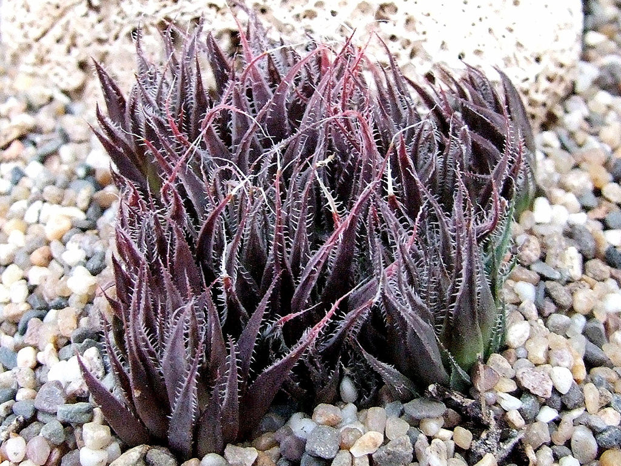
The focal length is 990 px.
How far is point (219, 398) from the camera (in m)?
0.130
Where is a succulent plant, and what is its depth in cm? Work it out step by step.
Location: (300, 232)
Edge pixels: (85, 372), (526, 124)
Size in pixels = √((526 − 85)² + (372 − 124)²) = 506 px
True size ≈ 7.2 cm
Depth = focal length × true size / size in pixels = 990 × 7.2 / 506 = 14.1 cm
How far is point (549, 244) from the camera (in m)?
0.171
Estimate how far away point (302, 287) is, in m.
0.134
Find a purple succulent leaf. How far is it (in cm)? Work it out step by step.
Location: (185, 412)
Edge pixels: (177, 453), (201, 342)
Size in pixels = √((201 − 177)² + (453 − 342)²) = 114 px
True size ≈ 1.5 cm
Depth = focal length × true size / size in pixels = 990 × 1.5 / 114 = 13.0 cm
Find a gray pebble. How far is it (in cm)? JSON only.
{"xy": [424, 408], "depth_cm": 13.8}
